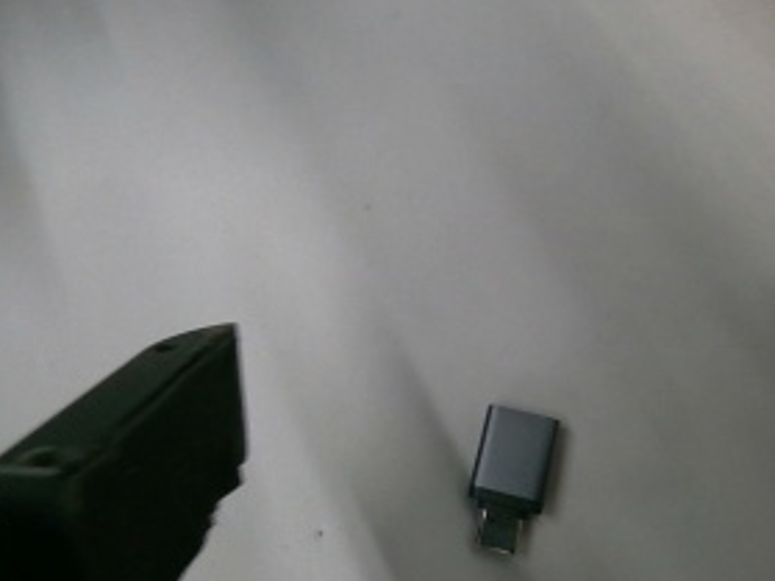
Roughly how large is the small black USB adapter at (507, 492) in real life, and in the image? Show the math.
Physical span ≈ 2.6 cm
Opposite edges: (496, 549), (523, 412)
Span in pixels = √((523 − 496)² + (549 − 412)²) = 140 px
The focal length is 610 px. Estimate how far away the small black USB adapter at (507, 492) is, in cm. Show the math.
Depth = focal length × physical span / span in pixels = 610 × 2.6 / 140 = 11.3 cm
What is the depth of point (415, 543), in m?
0.120
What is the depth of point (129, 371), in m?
0.072
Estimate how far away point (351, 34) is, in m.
0.166
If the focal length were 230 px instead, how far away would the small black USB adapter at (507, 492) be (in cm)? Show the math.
Depth = focal length × physical span / span in pixels = 230 × 2.6 / 140 = 4.3 cm
